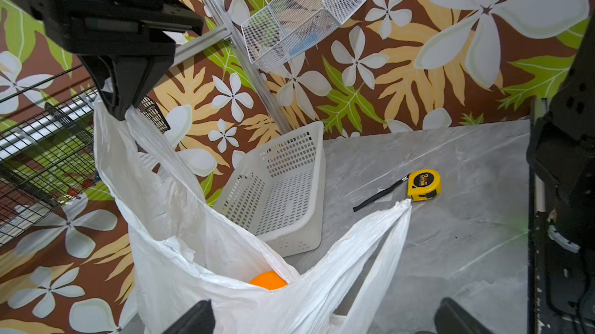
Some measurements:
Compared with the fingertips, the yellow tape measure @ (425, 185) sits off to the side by 18 cm right.
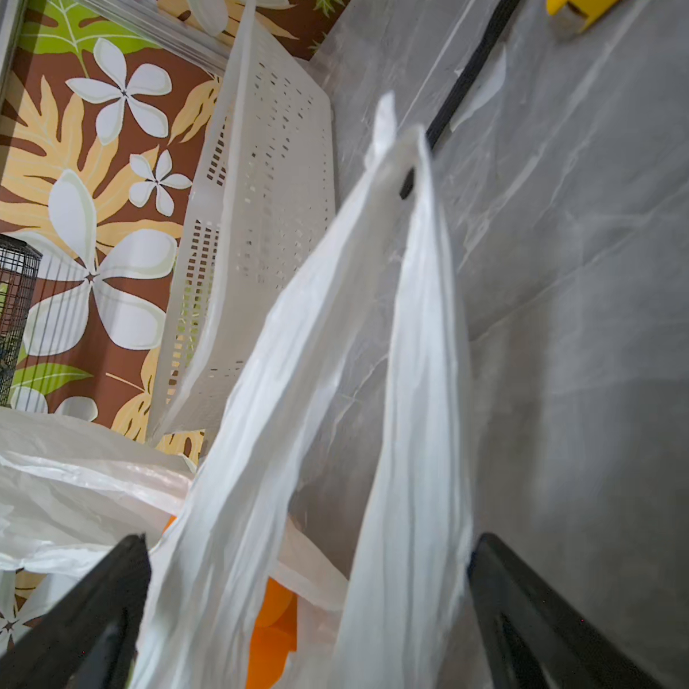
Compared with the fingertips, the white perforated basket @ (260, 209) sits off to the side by 3 cm left.
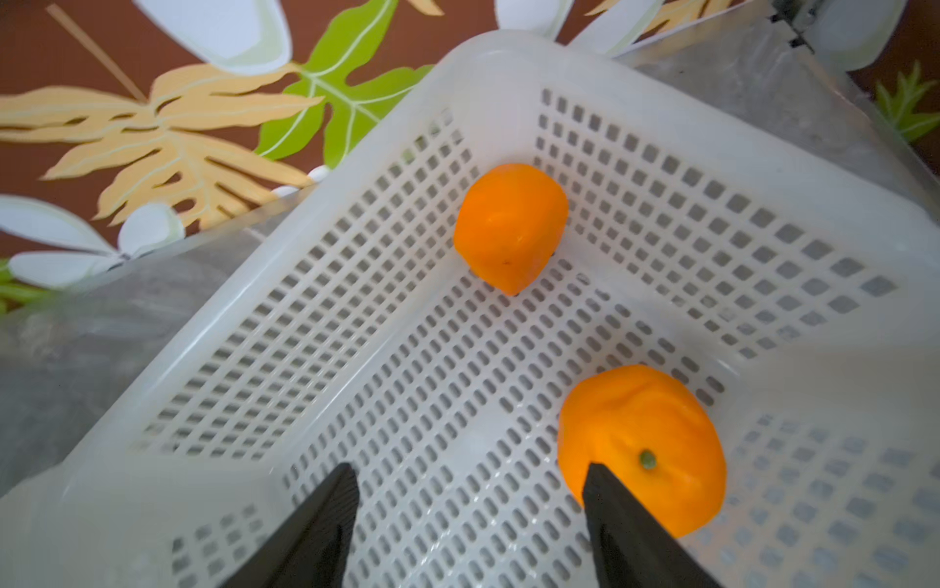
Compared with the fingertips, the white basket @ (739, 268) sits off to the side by 13 cm right.
